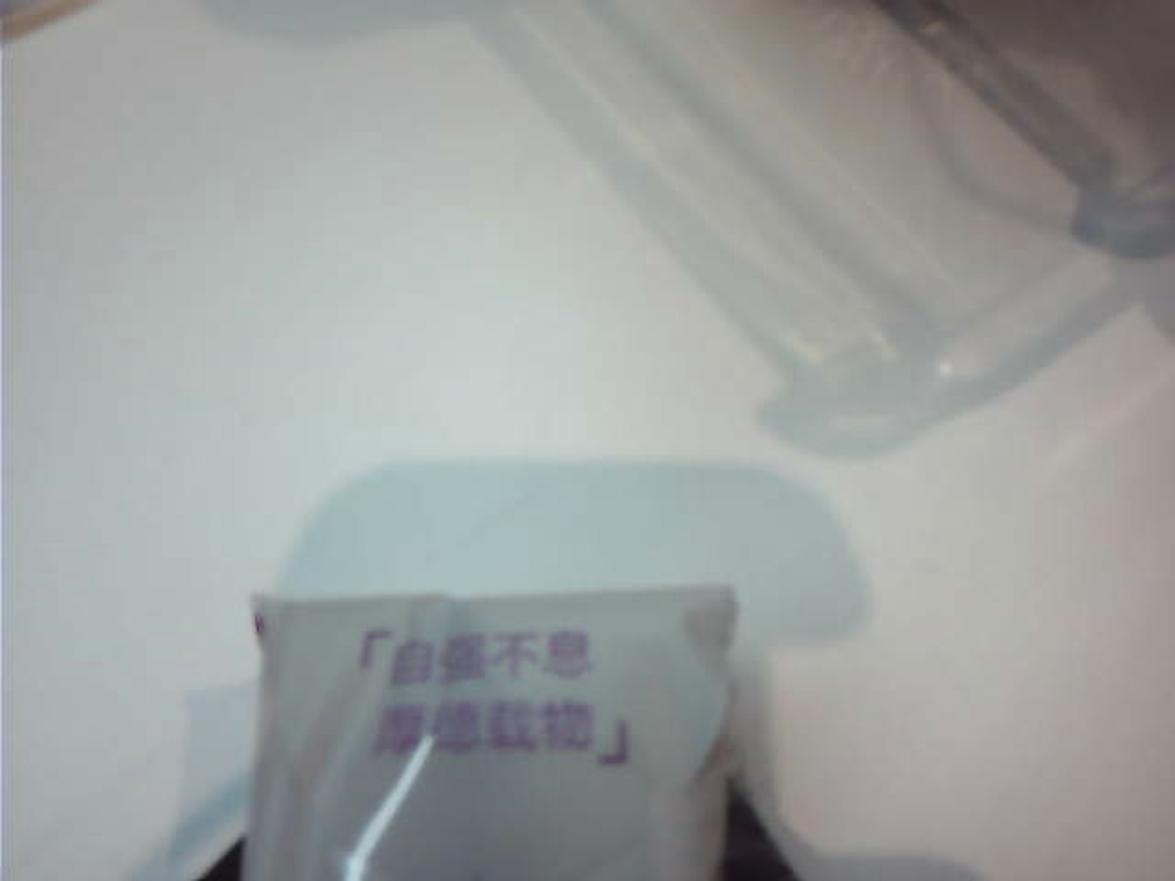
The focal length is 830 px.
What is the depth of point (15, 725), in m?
0.11
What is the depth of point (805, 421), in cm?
13.8
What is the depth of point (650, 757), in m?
0.08
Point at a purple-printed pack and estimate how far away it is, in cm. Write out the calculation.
Pixel: (489, 707)
Endpoints: (261, 733), (726, 733)
Apparent size = 726 − 261 = 465 px
Actual size ≈ 4.6 cm
Distance = focal length × actual size ÷ apparent size = 830 × 4.6 ÷ 465 = 8.2 cm
